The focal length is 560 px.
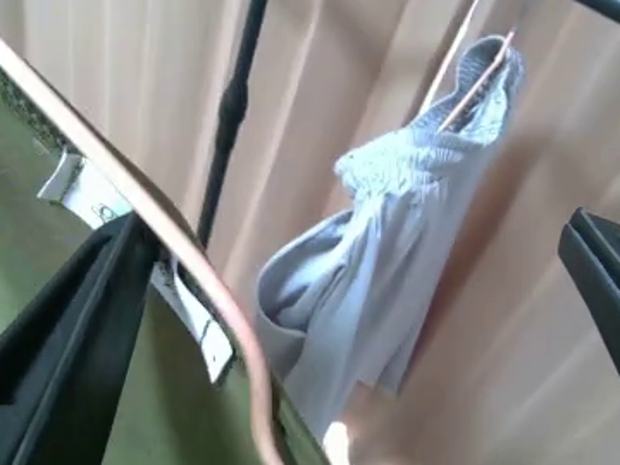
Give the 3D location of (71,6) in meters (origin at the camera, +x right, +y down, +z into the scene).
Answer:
(-0.484, -0.459, 1.171)

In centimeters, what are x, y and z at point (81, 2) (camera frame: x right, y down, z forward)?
(-45.2, -45.6, 114.6)

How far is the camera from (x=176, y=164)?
3.845 ft

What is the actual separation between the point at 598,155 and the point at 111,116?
3.256 feet

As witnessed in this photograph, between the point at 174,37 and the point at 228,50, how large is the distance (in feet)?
0.444

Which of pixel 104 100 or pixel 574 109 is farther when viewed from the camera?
pixel 104 100

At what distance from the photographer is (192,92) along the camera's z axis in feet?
3.409

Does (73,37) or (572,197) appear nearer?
(572,197)

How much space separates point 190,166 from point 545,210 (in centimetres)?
68.3

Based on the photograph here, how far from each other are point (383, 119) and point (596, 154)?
283 millimetres

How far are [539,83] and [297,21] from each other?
373 millimetres

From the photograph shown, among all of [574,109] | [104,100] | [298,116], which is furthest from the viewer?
[104,100]

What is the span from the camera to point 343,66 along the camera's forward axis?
806 mm

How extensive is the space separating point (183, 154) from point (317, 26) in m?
0.432

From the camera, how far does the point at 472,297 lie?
0.881 meters

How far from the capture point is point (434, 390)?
3.353 feet

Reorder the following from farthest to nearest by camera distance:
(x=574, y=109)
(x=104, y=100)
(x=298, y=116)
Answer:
1. (x=104, y=100)
2. (x=298, y=116)
3. (x=574, y=109)

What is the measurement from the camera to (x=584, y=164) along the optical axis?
0.692 meters

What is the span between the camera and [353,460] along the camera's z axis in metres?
1.267

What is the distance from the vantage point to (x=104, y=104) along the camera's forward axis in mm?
1255

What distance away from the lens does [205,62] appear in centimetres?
97.8

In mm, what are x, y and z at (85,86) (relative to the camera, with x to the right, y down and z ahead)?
(-498, -322, 1276)
